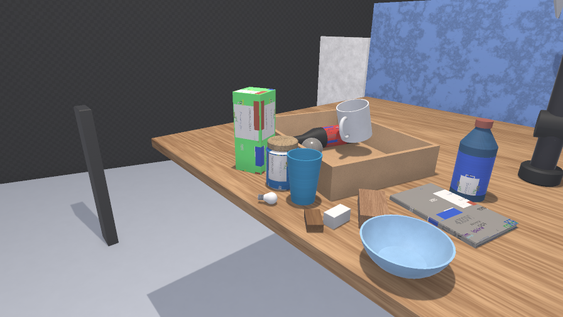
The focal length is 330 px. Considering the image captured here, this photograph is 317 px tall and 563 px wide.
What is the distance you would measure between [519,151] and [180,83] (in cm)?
239.0

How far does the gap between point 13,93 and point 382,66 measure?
2433 millimetres

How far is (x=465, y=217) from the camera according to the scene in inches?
23.36

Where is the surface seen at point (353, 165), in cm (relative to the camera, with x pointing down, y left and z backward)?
(1.3, -14.4, -65.8)

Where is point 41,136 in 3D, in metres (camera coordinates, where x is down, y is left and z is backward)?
(-0.164, 1.765, -2.416)

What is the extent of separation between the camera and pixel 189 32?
2592 millimetres

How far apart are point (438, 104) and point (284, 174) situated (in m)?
1.04

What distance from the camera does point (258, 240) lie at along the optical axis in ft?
5.92

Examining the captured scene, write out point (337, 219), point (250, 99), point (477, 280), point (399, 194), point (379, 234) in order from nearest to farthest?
point (477, 280), point (379, 234), point (337, 219), point (399, 194), point (250, 99)

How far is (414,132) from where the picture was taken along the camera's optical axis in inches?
43.80

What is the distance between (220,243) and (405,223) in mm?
1401

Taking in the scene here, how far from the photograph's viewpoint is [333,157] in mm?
879

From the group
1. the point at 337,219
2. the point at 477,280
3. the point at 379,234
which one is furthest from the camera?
the point at 337,219

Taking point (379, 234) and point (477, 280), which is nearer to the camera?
point (477, 280)

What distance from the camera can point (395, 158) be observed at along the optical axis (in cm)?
70.6

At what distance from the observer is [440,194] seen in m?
0.67

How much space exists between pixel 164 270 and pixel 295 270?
0.63 m

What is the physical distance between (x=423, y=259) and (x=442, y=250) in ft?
0.10

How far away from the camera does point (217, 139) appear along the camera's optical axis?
3.329 feet

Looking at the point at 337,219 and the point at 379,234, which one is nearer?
the point at 379,234

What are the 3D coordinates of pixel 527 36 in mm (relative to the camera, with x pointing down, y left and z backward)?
(-424, -853, -1138)

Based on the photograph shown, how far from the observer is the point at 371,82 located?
5.426ft

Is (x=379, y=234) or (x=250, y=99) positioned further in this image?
(x=250, y=99)
